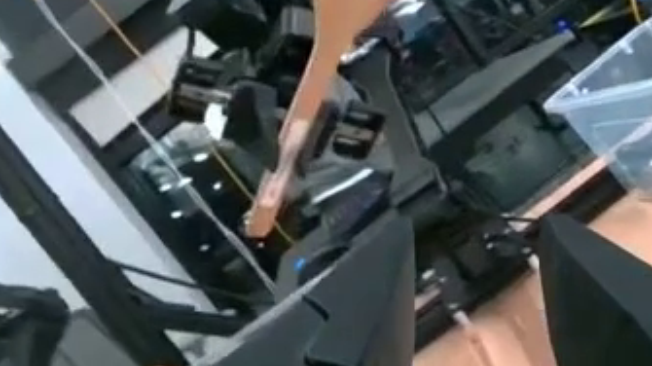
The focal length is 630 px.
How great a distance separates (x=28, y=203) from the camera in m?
0.762

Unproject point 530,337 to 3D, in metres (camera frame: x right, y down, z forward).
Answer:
(0.195, 0.148, 0.591)

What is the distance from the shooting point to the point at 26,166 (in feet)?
2.523

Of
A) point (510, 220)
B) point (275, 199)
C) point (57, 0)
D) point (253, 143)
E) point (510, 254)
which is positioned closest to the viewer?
point (275, 199)

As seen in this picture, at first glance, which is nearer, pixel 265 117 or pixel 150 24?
pixel 265 117

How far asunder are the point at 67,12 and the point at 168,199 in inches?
48.46

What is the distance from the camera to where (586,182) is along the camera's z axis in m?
0.785

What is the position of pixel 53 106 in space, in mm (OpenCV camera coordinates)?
(-1599, -469, 4015)

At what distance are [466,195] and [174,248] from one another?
3520 millimetres

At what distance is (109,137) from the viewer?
13.304 feet

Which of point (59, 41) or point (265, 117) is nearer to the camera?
point (265, 117)

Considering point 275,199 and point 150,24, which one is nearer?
point 275,199

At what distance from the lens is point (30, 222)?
2.503 feet

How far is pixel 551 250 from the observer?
94 mm

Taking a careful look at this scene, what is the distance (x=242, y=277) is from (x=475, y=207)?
11.226 ft

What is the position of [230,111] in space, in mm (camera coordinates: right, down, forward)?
(-76, -59, 535)

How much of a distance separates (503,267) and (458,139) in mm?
498

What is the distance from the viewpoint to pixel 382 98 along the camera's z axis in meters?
0.847

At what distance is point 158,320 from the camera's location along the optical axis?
2.540 ft

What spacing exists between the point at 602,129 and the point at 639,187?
98 mm

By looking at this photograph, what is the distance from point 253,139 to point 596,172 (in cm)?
47.8

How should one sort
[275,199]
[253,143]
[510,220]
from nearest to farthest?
1. [275,199]
2. [253,143]
3. [510,220]

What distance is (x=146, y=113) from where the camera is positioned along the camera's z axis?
4007 mm
